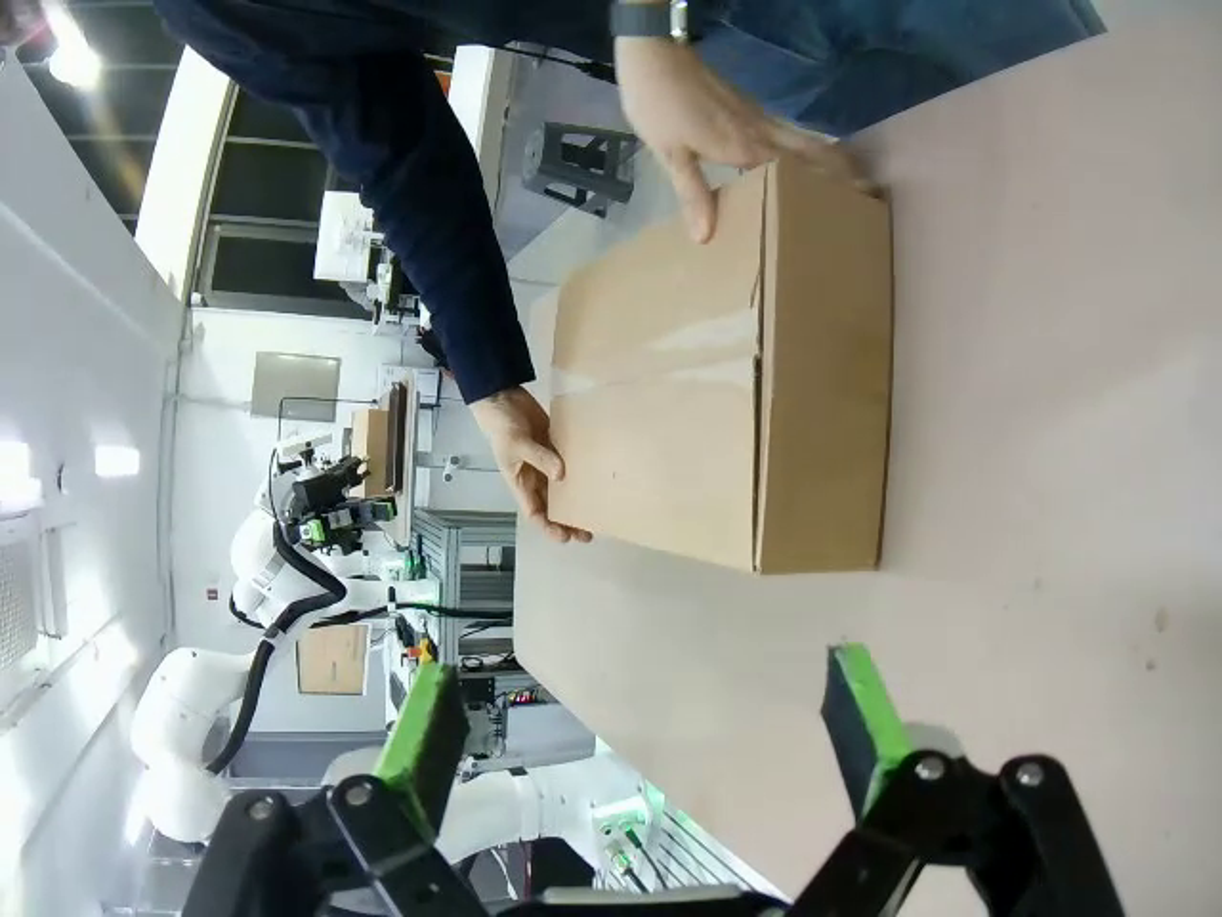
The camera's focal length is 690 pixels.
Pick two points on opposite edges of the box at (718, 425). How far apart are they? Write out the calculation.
Real size ≈ 23.5 cm
Opposite edges: (715, 563), (726, 185)
Size in pixels = √((726 - 715)² + (563 - 185)²) = 378 px
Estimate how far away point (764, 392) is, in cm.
37.7
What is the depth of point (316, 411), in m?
4.96
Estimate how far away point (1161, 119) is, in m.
0.23
